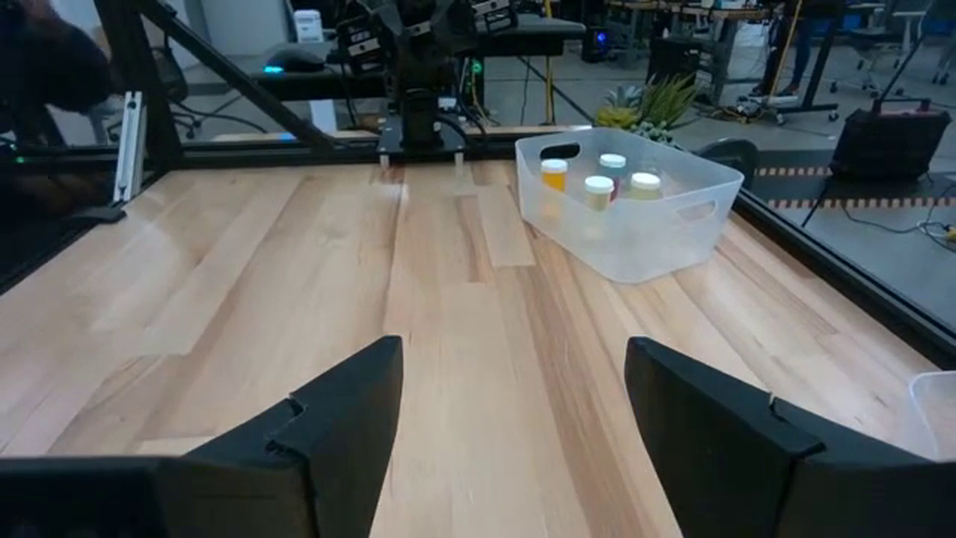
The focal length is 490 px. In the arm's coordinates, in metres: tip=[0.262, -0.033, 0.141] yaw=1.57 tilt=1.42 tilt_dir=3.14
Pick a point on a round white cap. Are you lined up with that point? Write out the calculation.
Round white cap: at (646, 181)
Spot straight below the gripper: below the picture
Offset right in the picture ≈ 0.152 m
Offset up in the picture ≈ 0.353 m
Picture right, in the arm's axes = (cos(yaw), sin(yaw)) = (cos(1.57), sin(1.57)) = (0.001, 1.000)
Picture up, in the arm's axes = (-sin(yaw), cos(yaw)) = (-1.000, 0.001)
Move = offset right × picture right + offset up × picture up = 0.152 × (0.001, 1.000) + 0.353 × (-1.000, 0.001) = (-0.353, 0.152) m
Goal = tip + move = (0.262, -0.033) + (-0.353, 0.152) = (-0.091, 0.119) m
Length of the move = √((-0.353)² + 0.152²) = 0.384 m
Lined up (within 0.02 m)? 0.384 ≥ 0.02, so no
